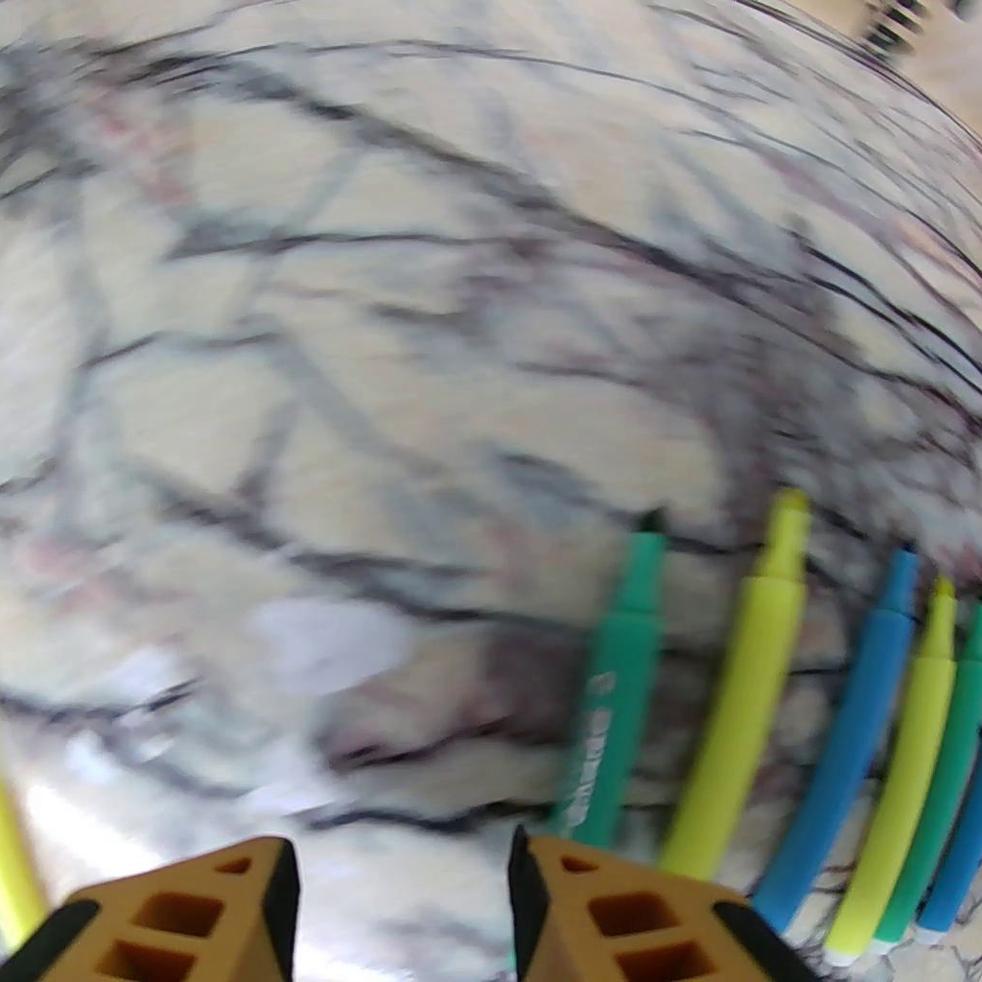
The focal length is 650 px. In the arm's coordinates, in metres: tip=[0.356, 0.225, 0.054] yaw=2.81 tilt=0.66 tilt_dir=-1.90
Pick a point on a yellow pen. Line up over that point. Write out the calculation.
Yellow pen: pixel (928, 690)
Going straight down, the gripper lands at: (421, 748)
Offset right in the picture ≈ 0.145 m
Offset up in the picture ≈ 0.000 m
Picture right, in the arm's axes = (cos(yaw), sin(yaw)) = (cos(2.81), sin(2.81)) = (-0.946, 0.326)
Picture up, in the arm's axes = (-sin(yaw), cos(yaw)) = (-0.326, -0.946)
Move = offset right × picture right + offset up × picture up = 0.145 × (-0.946, 0.326) + 0.000 × (-0.326, -0.946) = (-0.137, 0.047) m
Goal = tip + move = (0.356, 0.225) + (-0.137, 0.047) = (0.219, 0.272) m
Length of the move = √((-0.137)² + 0.047²) = 0.145 m
Already lined up (within 0.02 m)? 0.145 ≥ 0.02, so no
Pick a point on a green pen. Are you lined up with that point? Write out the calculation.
Green pen: pixel (613, 700)
Going straight down, the gripper lands at: (421, 748)
Offset right in the picture ≈ 0.043 m
Offset up in the picture ≈ 0.011 m
Picture right, in the arm's axes = (cos(yaw), sin(yaw)) = (cos(2.81), sin(2.81)) = (-0.946, 0.326)
Picture up, in the arm's axes = (-sin(yaw), cos(yaw)) = (-0.326, -0.946)
Move = offset right × picture right + offset up × picture up = 0.043 × (-0.946, 0.326) + 0.011 × (-0.326, -0.946) = (-0.044, 0.004) m
Goal = tip + move = (0.356, 0.225) + (-0.044, 0.004) = (0.312, 0.229) m
Length of the move = √((-0.044)² + 0.004²) = 0.044 m
Lined up (within 0.02 m)? 0.044 ≥ 0.02, so no
